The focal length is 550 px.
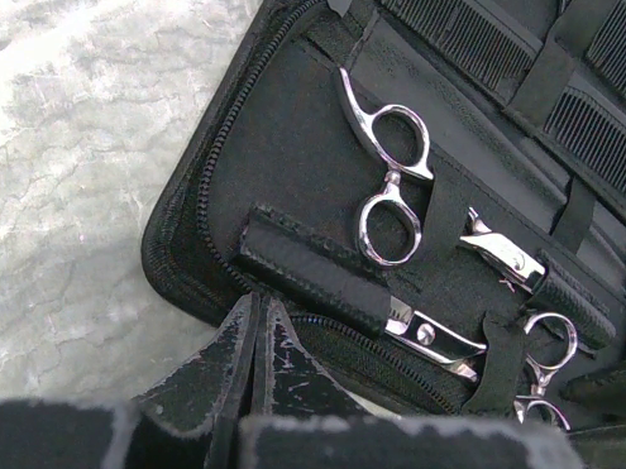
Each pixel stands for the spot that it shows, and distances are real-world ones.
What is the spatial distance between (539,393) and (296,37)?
0.528 ft

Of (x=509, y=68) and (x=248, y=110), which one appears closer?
(x=248, y=110)

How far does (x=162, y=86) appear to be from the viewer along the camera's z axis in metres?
0.155

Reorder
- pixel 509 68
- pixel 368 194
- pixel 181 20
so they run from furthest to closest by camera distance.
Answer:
pixel 509 68 → pixel 368 194 → pixel 181 20

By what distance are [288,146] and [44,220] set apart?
0.074 meters

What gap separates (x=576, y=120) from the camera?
237mm

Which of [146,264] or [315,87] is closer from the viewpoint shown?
[146,264]

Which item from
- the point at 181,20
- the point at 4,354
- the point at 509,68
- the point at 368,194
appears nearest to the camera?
the point at 4,354

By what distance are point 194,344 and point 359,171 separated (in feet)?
0.257

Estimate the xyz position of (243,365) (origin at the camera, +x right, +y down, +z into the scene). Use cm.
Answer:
(-1.2, 2.3, 9.4)

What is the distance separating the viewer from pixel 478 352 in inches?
7.78

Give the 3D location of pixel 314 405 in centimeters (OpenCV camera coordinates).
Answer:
(0.0, 2.5, 7.8)

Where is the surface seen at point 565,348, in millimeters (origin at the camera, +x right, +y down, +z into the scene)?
(103, 46, 226)

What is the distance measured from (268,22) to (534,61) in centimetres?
11.7

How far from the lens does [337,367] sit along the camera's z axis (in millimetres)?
169

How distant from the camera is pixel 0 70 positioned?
132mm

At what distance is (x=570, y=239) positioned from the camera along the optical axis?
0.766ft

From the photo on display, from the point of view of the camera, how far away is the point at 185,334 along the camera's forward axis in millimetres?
149

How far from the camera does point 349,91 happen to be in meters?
0.183

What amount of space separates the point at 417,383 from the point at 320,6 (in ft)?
0.425

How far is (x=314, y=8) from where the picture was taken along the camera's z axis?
0.181 m

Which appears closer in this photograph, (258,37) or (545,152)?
(258,37)

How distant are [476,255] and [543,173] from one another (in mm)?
54
